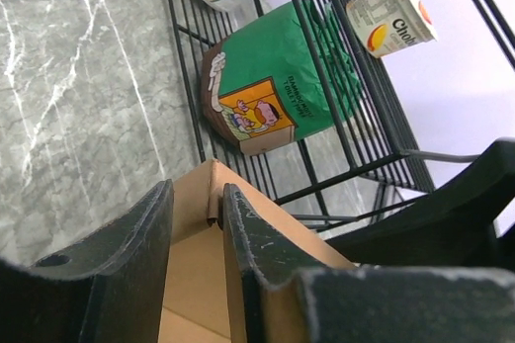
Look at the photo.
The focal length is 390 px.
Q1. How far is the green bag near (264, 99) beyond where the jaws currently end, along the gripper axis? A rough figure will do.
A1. About 16 cm

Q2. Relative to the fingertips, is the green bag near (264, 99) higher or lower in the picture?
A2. Higher

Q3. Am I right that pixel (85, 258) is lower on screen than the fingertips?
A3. Yes

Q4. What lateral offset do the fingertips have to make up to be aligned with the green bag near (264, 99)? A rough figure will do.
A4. Right by 5 cm

